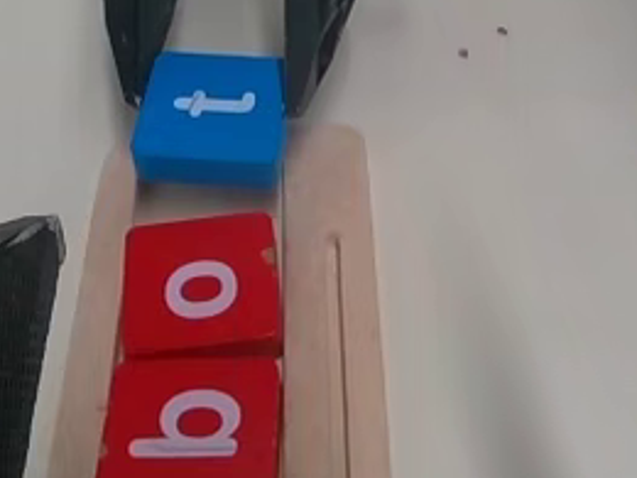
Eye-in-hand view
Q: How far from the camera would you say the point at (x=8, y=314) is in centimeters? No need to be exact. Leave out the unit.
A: 9
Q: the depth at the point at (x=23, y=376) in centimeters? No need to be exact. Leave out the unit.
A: 9
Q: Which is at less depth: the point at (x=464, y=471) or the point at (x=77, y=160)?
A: point at (x=464, y=471)
